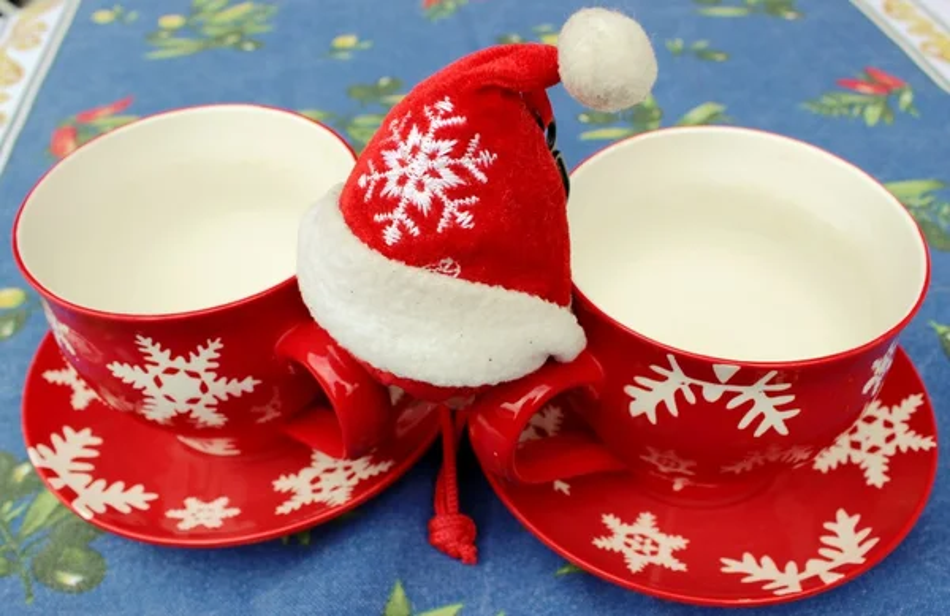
### I'd like to know the distance between the red saucer located at column 756, row 528 and the red santa hat located at column 466, row 214.
[1] 16.8 centimetres
[2] 9.7 centimetres
[1] 16.8 centimetres

### Work out how far the red cup located at column 716, row 314 is from the camera's viewpoint.
[1] 85.4 centimetres
[2] 49.1 centimetres
[2] 49.1 centimetres

### The red saucer located at column 756, row 528 is how far from the camera?
[1] 77.9 centimetres
[2] 45.4 centimetres
[2] 45.4 centimetres

